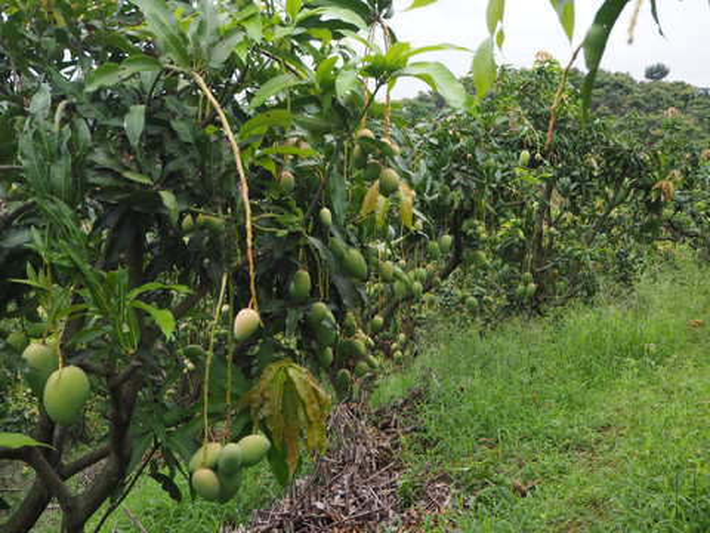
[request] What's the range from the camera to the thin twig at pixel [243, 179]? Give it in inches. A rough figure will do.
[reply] 56 in
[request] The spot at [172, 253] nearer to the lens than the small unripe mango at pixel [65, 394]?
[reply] no
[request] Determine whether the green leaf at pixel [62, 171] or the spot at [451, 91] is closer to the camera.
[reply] the spot at [451, 91]
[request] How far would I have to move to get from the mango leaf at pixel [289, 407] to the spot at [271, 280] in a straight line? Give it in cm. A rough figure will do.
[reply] 52 cm
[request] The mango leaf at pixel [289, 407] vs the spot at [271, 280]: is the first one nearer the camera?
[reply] yes
